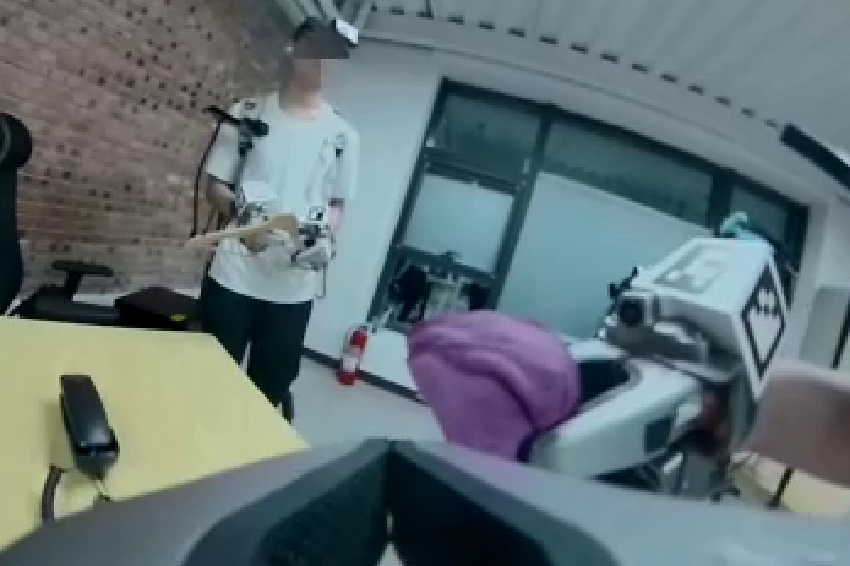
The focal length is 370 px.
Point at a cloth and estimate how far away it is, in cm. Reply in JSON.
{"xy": [500, 378], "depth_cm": 15.8}
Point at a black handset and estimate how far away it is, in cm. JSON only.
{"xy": [91, 434], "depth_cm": 33.4}
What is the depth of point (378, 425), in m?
2.198
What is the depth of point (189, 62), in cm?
178.3
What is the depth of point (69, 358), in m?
0.544
